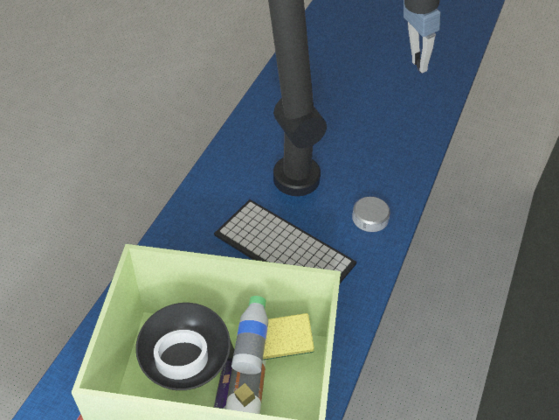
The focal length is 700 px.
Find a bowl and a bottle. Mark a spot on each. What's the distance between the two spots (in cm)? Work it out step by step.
Bowl: pixel (183, 350), depth ~ 124.1 cm
Bottle: pixel (251, 338), depth ~ 118.6 cm
Difference in the image plane ~ 12.6 cm
Depth difference = 124.1 - 118.6 = 5.5 cm
Total distance = sqrt(difference in the image plane**2 + depth difference**2) = sqrt(12.6**2 + 5.5**2) = 13.7 cm
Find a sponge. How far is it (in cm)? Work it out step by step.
Location: (288, 337)
Edges: (265, 339), (311, 332)
Span in pixels = sqrt((311 - 265)**2 + (339 - 332)**2) = 47 px
Actual span ~ 8.2 cm
Distance from the camera = focal length * actual span / span in pixels = 700 * 8.2 / 47 = 122.1 cm
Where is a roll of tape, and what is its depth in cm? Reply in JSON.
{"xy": [182, 369], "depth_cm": 116.7}
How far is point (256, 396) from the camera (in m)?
1.19
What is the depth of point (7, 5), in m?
3.56
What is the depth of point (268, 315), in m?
1.39
